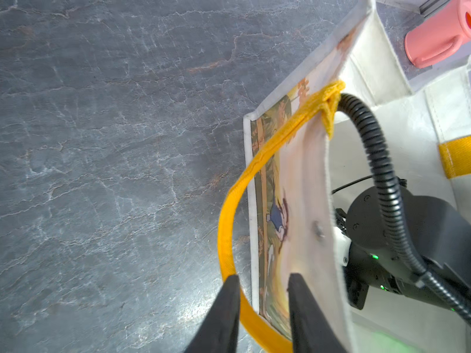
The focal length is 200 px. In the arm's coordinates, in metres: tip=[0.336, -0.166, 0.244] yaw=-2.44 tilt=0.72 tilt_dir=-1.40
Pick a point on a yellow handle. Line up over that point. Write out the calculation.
Yellow handle: pixel (276, 340)
Where the gripper would land: (259, 286)
Error right in the image: about 0.009 m
Error up in the image: about -0.025 m
Image right, in the arm's axes = (cos(yaw), sin(yaw)) = (cos(-2.44), sin(-2.44)) = (-0.764, -0.645)
Image up, in the arm's axes = (-sin(yaw), cos(yaw)) = (0.645, -0.764)
Move = error right * image right + error up * image up = 0.009 * (-0.764, -0.645) + (-0.025) * (0.645, -0.764) = (-0.023, 0.013) m
Goal = tip + move = (0.336, -0.166) + (-0.023, 0.013) = (0.313, -0.153) m
Length of the move = sqrt((-0.023)^2 + 0.013^2) = 0.026 m
Lined up before the move (within 0.02 m)? 0.026 >= 0.02, so no
